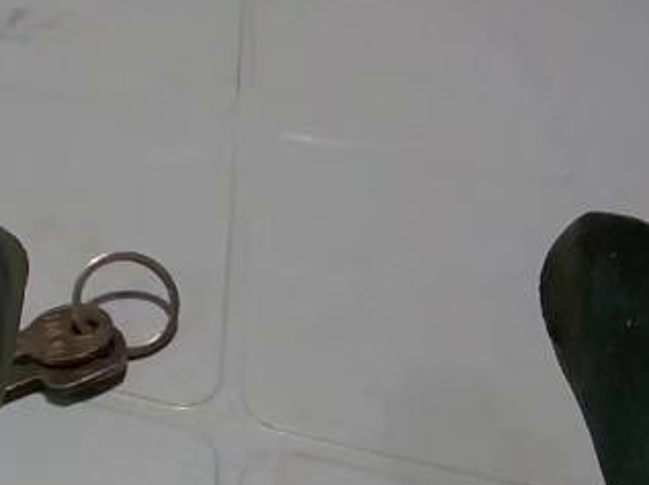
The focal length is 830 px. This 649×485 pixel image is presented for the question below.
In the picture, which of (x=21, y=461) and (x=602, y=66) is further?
(x=602, y=66)

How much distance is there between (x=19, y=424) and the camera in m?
0.18

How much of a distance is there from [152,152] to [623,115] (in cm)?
17.3

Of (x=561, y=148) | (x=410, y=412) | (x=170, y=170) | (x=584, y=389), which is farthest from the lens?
(x=561, y=148)

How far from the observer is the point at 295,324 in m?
0.21

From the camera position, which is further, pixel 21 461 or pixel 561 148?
pixel 561 148

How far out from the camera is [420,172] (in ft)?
0.88

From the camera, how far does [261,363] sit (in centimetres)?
20.1

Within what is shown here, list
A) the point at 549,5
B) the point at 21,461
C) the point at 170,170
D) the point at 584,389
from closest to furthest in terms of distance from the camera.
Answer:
the point at 584,389 < the point at 21,461 < the point at 170,170 < the point at 549,5

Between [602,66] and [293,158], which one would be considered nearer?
[293,158]

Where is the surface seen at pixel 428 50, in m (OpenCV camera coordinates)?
(0.040, -0.075, 0.326)

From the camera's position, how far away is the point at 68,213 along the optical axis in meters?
0.23

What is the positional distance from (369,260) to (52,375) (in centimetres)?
9.3

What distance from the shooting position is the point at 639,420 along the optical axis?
8.7cm

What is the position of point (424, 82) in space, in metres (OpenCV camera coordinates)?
(0.036, -0.059, 0.308)

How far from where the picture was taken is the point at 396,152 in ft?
0.90

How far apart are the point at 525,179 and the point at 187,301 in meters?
0.12

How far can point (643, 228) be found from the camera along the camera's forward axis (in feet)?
0.32

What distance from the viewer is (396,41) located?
0.33m

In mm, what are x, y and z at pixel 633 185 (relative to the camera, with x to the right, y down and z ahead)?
(99, -19, 282)

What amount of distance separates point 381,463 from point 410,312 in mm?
47

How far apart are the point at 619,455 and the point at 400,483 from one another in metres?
0.10

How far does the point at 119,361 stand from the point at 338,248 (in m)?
0.07
